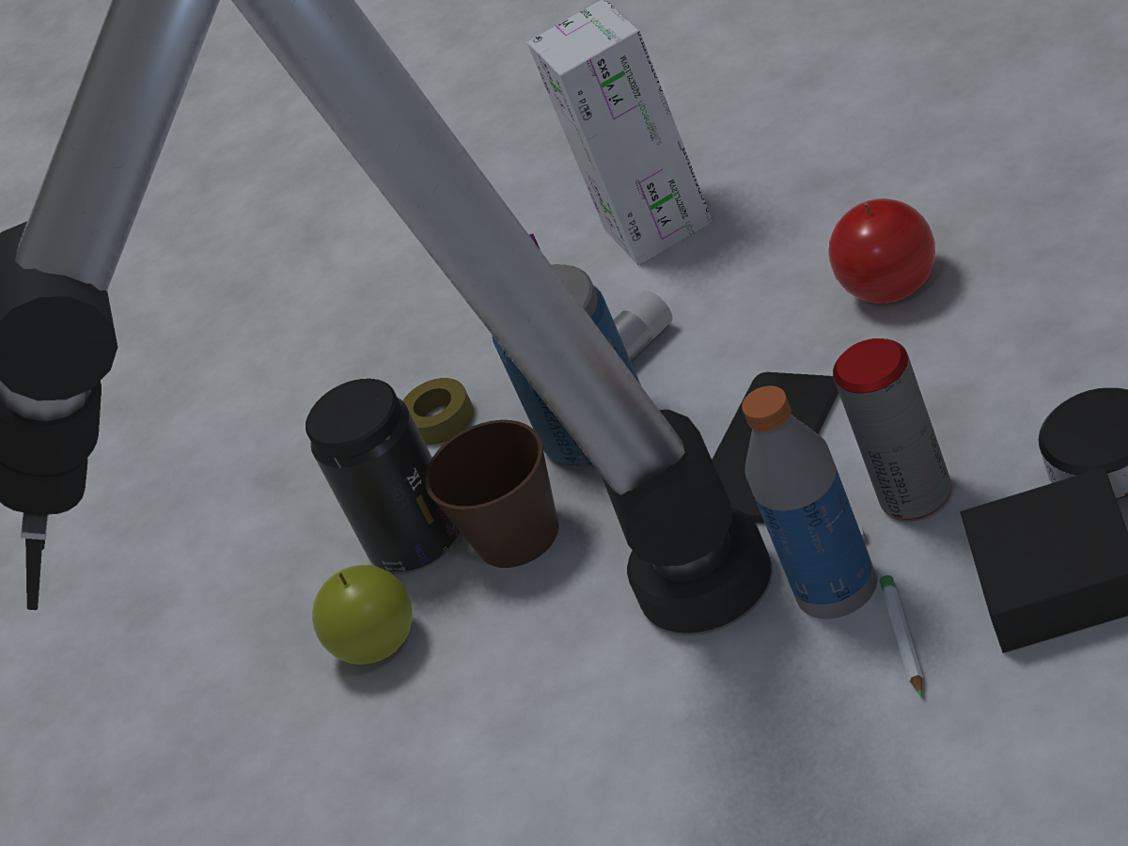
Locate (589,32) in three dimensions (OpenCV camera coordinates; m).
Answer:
(0.020, -0.304, 2.306)

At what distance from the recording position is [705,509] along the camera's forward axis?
2014mm

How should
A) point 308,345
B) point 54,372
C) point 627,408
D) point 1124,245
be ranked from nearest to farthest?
point 54,372, point 627,408, point 1124,245, point 308,345

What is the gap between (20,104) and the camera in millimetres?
2911

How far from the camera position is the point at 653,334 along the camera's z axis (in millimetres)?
2314

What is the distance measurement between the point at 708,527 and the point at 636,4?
79.7 cm

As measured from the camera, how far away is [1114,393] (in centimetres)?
206.5

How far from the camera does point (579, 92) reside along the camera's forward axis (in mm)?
2293

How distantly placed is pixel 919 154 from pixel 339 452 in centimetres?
56.4

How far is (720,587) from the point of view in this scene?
205.5cm

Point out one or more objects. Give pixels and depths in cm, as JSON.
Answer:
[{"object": "can", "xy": [892, 428], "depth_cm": 202.7}, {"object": "cup", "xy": [496, 491], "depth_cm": 222.5}]

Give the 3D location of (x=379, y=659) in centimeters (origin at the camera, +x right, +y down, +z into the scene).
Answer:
(-13.4, 17.1, 214.5)

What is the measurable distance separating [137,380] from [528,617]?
0.529m

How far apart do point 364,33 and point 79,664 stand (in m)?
0.705

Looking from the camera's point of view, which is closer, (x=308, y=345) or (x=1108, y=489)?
(x=1108, y=489)

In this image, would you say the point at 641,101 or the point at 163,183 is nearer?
the point at 641,101

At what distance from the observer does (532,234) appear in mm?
2408

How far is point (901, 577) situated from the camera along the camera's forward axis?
2.053 meters
